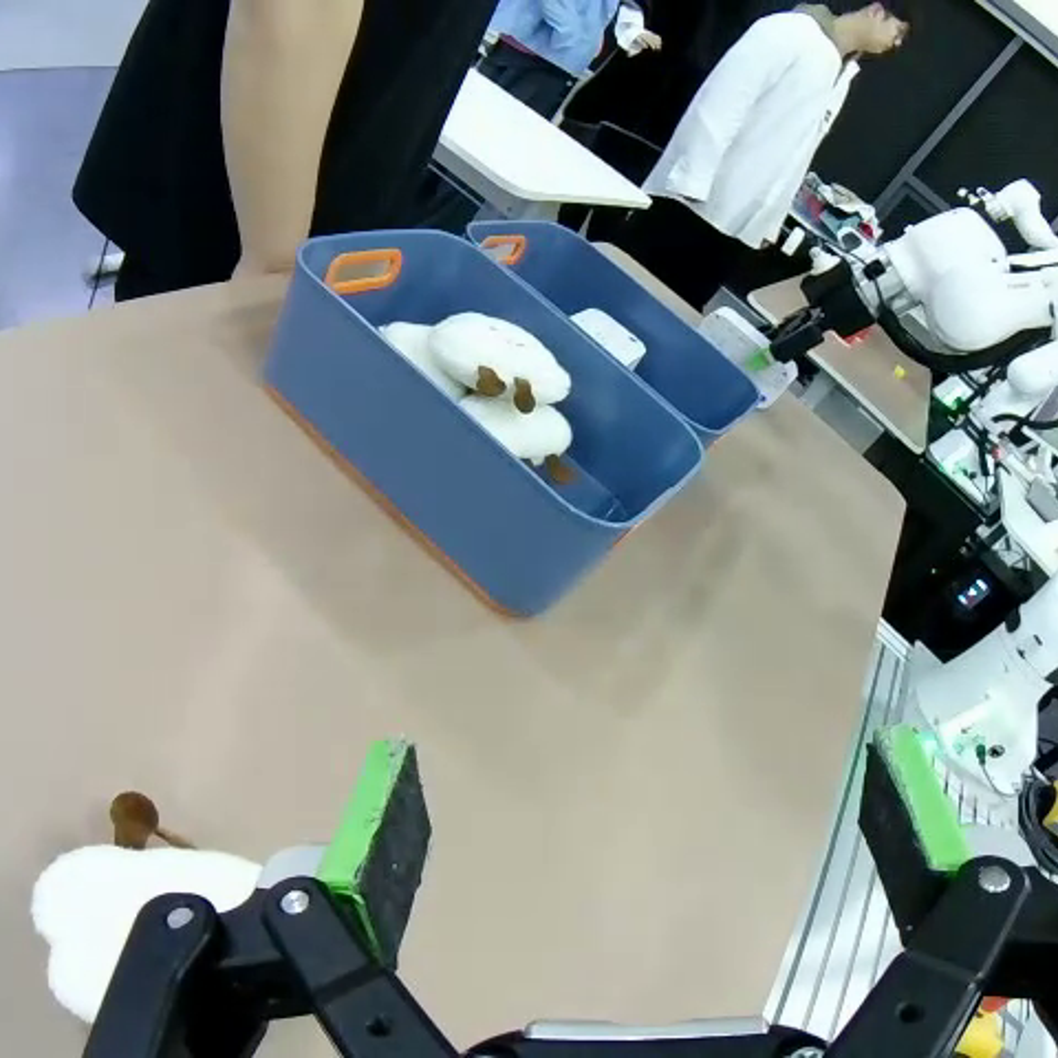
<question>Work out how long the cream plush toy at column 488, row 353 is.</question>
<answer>4.1in end to end.</answer>
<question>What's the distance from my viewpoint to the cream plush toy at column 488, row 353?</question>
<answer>Approximately 20.1in.</answer>
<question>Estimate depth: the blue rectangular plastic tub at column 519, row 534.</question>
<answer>Looks like 17.3in.</answer>
